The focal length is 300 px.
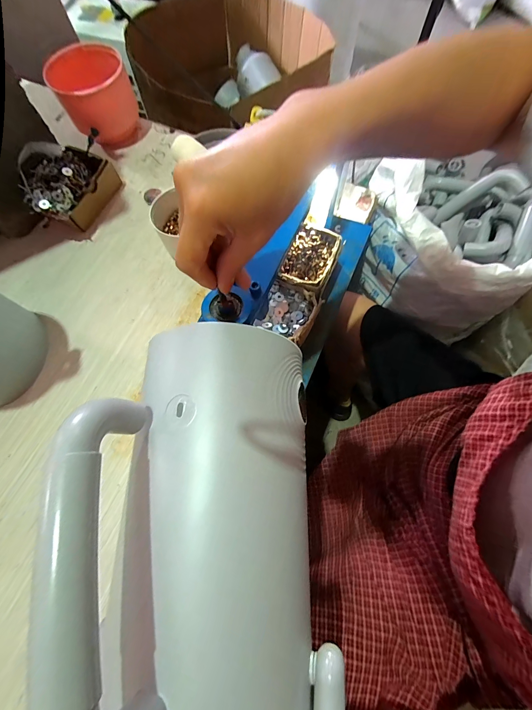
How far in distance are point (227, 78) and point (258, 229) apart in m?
1.535

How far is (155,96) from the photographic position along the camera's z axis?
86.7 centimetres

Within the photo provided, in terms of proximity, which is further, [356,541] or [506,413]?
[356,541]

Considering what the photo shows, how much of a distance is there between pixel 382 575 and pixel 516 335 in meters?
0.615

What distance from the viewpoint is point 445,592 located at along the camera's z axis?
0.379 meters

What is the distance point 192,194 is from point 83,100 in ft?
2.017

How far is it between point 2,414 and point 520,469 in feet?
2.136

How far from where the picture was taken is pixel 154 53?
1.159m

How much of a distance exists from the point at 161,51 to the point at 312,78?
65.1 cm

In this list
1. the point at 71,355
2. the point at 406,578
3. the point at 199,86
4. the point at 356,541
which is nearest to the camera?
the point at 406,578

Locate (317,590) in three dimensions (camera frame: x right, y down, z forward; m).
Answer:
(0.063, 0.290, 0.374)

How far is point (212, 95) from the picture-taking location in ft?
4.324

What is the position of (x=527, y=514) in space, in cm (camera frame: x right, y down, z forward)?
(20.9, 12.7, 24.2)

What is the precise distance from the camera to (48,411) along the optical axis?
0.456 metres

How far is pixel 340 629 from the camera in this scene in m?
0.341

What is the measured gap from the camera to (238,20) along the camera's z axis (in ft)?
3.666

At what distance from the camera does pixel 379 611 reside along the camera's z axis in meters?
0.361

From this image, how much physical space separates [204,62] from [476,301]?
1410 mm

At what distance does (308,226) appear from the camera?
49.1 cm

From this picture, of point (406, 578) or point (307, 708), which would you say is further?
point (406, 578)

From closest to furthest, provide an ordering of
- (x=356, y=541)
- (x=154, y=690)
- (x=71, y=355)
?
(x=154, y=690) < (x=356, y=541) < (x=71, y=355)

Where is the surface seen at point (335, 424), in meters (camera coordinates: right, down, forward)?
(0.258, 0.258, 1.130)
